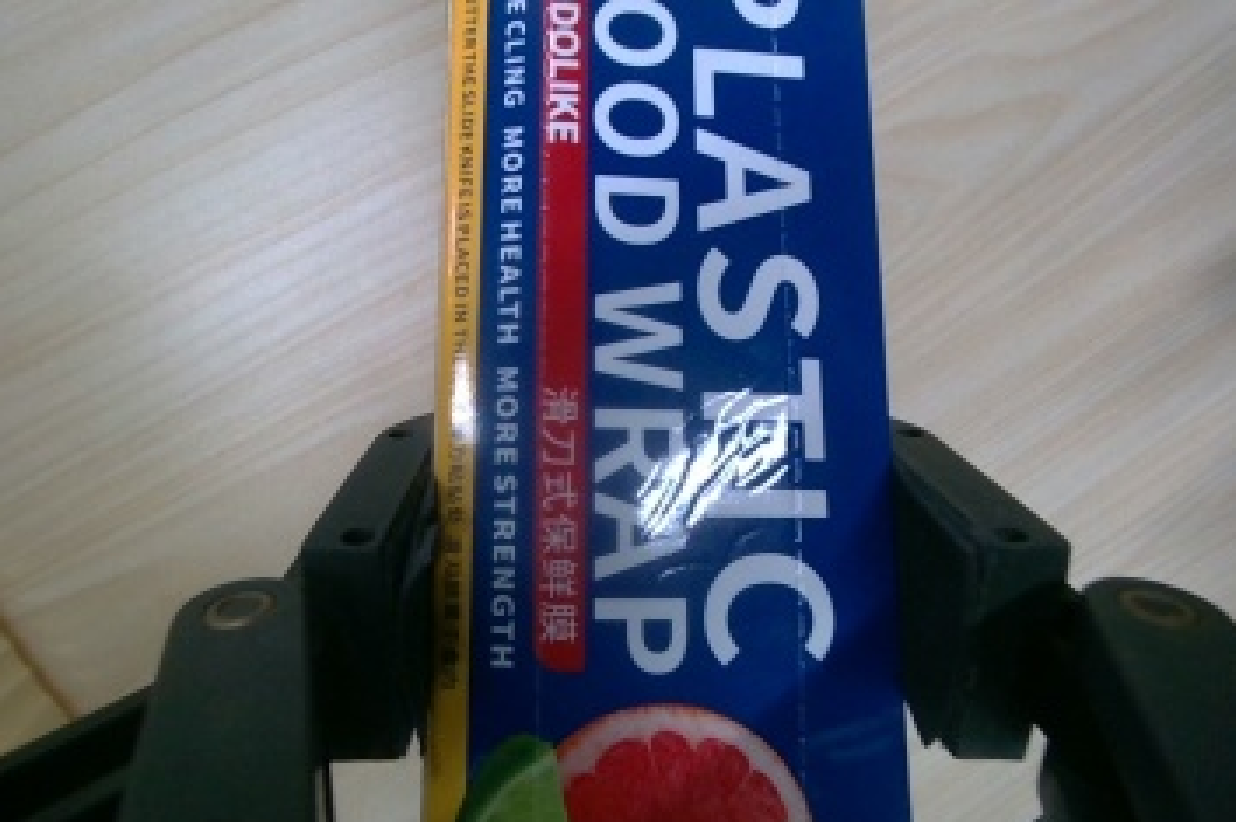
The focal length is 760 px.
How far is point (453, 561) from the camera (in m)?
0.086
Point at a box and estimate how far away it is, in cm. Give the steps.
Position in the image: (667, 687)
Edges: (439, 419), (887, 419)
Span in pixels = 887 - 439 = 448 px
Physical span: about 5.4 cm
Distance = focal length * physical span / span in pixels = 760 * 5.4 / 448 = 9.2 cm
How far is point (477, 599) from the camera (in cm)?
8.5
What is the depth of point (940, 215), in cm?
24.8
